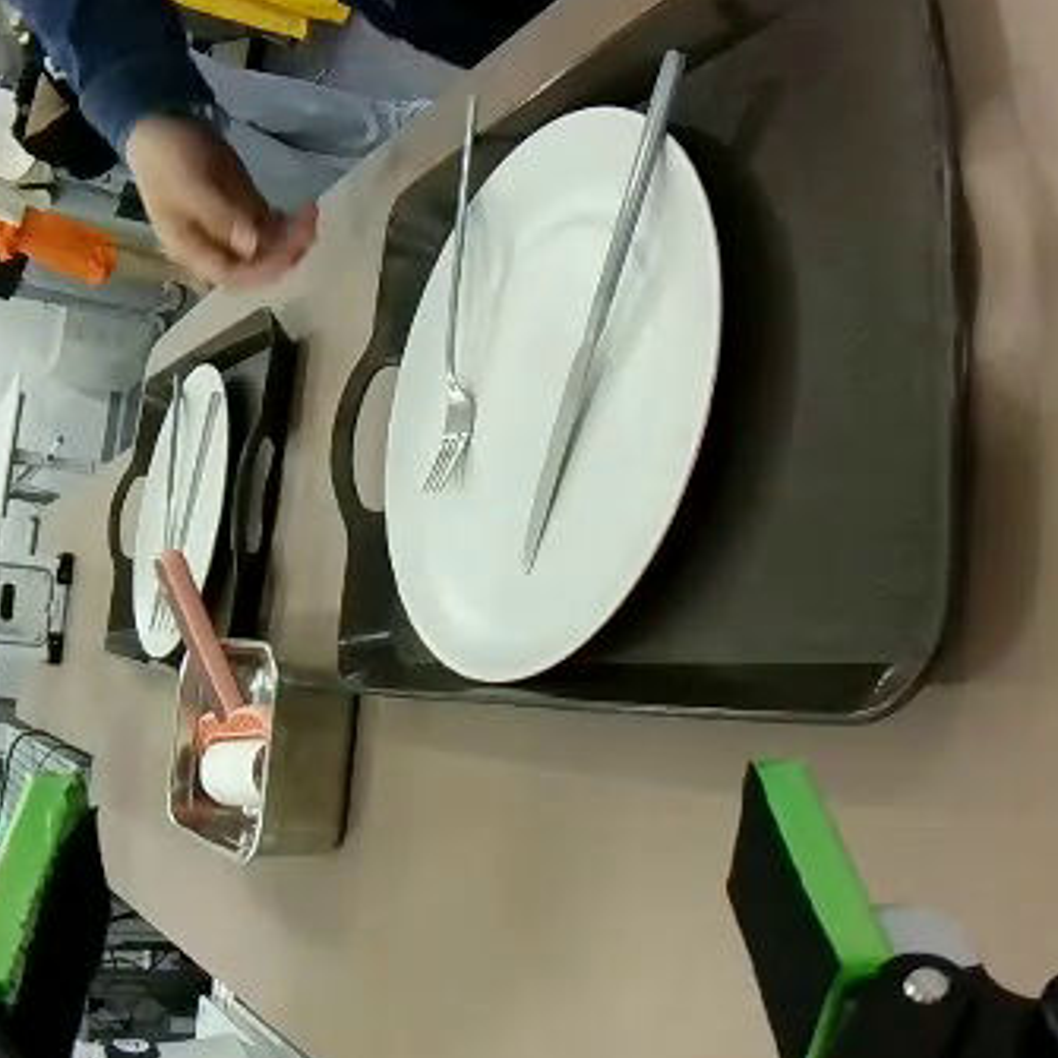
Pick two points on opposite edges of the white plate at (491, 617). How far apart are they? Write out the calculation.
Actual size: about 25.8 cm
Opposite edges: (482, 677), (624, 110)
Apparent size = sqrt((624 - 482)^2 + (677 - 110)^2) = 585 px
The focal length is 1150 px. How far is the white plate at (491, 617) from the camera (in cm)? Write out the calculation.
Depth = focal length * actual size / apparent size = 1150 * 25.8 / 585 = 50.7 cm
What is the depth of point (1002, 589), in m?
0.299
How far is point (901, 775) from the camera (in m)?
0.317
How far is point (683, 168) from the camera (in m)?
0.444
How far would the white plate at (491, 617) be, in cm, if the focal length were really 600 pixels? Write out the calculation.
Depth = focal length * actual size / apparent size = 600 * 25.8 / 585 = 26.5 cm
